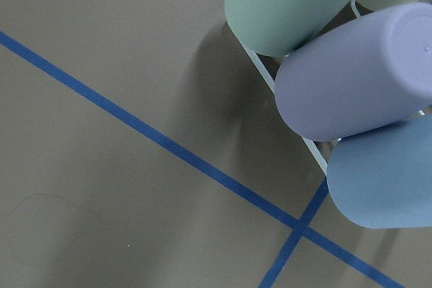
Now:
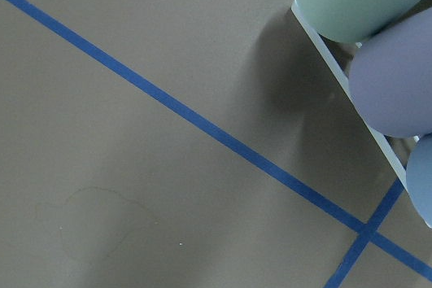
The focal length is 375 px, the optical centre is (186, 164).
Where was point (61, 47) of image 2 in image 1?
[6, 58]
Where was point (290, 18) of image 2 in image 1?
[226, 31]
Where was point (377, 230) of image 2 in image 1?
[309, 225]
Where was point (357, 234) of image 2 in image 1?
[291, 230]
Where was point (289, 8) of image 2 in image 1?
[225, 22]
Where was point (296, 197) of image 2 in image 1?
[236, 197]
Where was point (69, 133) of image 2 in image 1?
[16, 141]
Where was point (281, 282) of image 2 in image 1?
[223, 278]
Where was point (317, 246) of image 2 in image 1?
[256, 243]
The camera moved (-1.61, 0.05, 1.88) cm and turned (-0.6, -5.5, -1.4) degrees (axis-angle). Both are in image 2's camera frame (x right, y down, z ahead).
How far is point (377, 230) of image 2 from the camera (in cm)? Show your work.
Match in image 1: (309, 225)
Lens distortion: small
Without the rotation = (309, 225) rotated by (0.6, 5.5, 1.4) degrees = (348, 227)
Parallax in x = 348 − 377 = -29 px
Pixels from centre = 348 − 186 = 162 px
Depth = (focal length × move right − pixels from centre × move ahead) / parallax = (375 × (-1.61) − 162 × 1.88) / (-29) = (-603.75 − 304.56) / (-29) = -908.31 / (-29) = 31.3 cm
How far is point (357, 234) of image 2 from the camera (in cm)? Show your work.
Match in image 1: (291, 230)
Lens distortion: small
Without the rotation = (291, 230) rotated by (0.6, 5.5, 1.4) degrees = (329, 231)
Parallax in x = 329 − 357 = -28 px
Pixels from centre = 329 − 186 = 143 px
Depth = (focal length × move right − pixels from centre × move ahead) / parallax = (375 × (-1.61) − 143 × 1.88) / (-28) = (-603.75 − 268.84) / (-28) = -872.59 / (-28) = 31.2 cm
